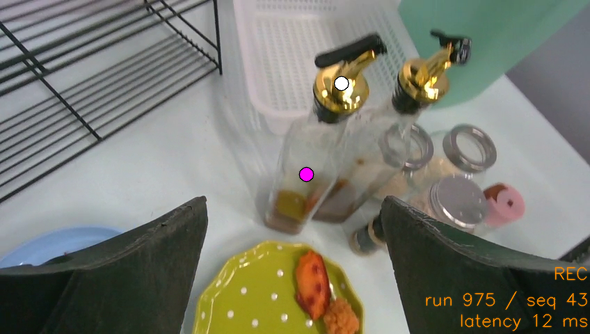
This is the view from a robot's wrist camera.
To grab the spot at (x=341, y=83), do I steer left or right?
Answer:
right
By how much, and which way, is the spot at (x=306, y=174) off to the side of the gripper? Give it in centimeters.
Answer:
1.0 centimetres to the right
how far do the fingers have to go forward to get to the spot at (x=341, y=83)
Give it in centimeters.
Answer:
7.3 centimetres
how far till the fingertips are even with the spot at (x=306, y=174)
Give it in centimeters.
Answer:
8.1 centimetres
